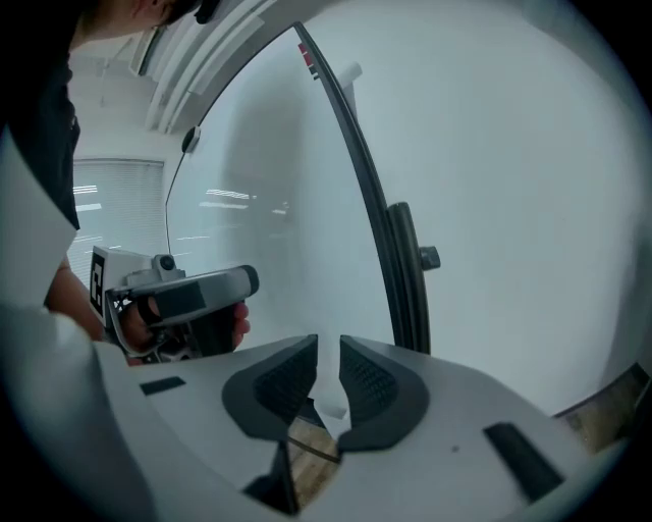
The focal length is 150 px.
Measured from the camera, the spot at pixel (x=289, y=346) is 8.5cm away.
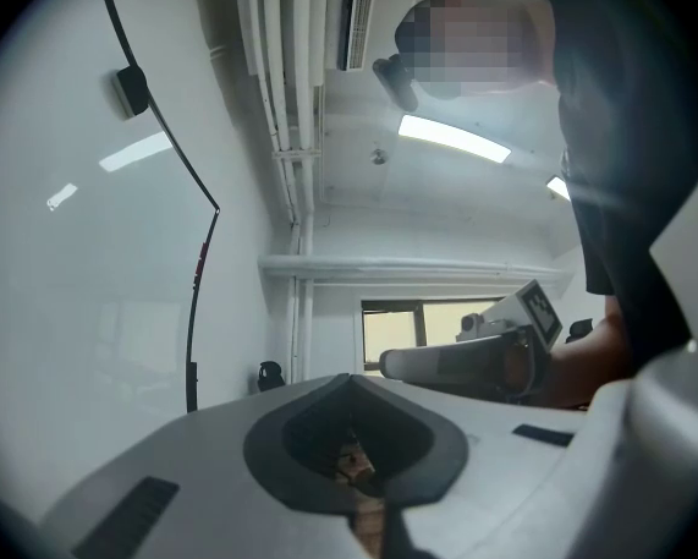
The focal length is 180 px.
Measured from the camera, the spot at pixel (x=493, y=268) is 218.2cm away.
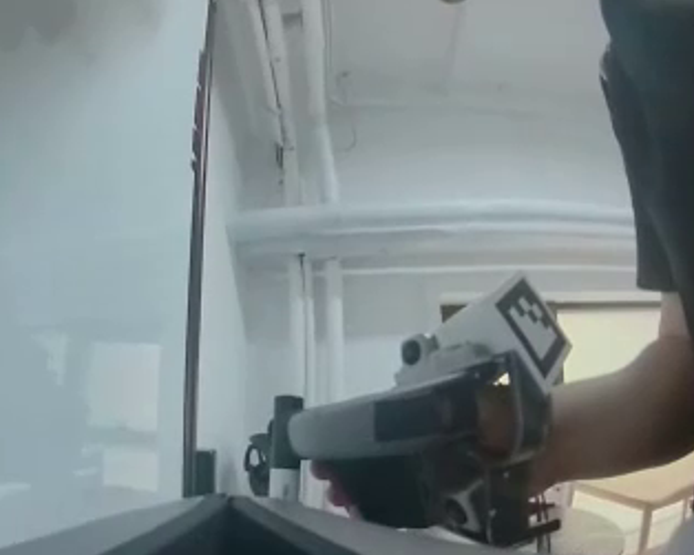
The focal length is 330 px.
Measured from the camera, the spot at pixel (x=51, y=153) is 9.6cm away.
